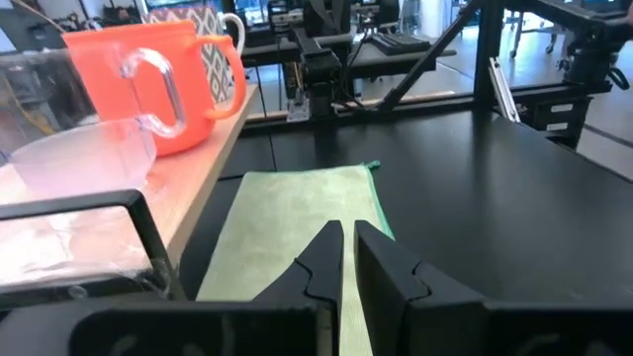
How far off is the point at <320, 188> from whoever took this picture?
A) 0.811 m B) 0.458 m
B)
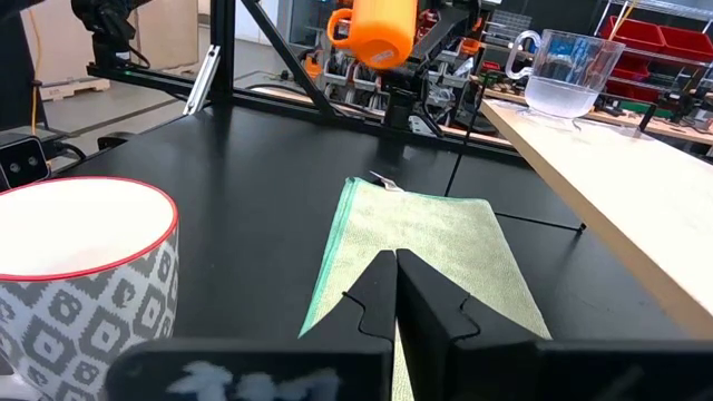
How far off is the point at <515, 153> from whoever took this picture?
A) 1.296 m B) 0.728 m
B)
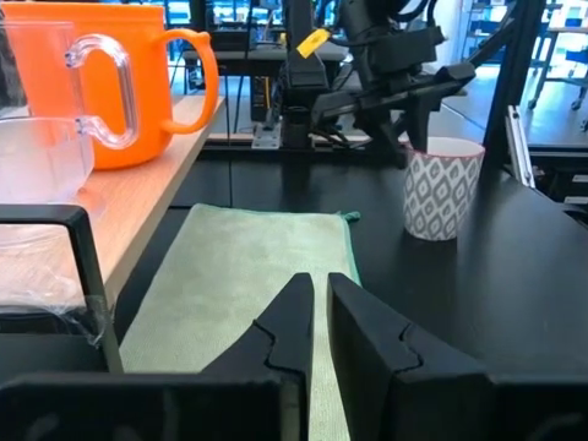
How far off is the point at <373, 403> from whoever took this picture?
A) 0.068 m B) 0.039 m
A)
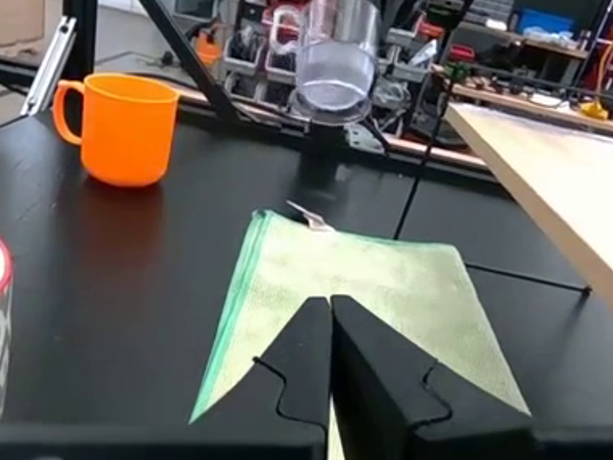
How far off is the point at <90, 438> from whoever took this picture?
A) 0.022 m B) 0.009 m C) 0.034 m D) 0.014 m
C)
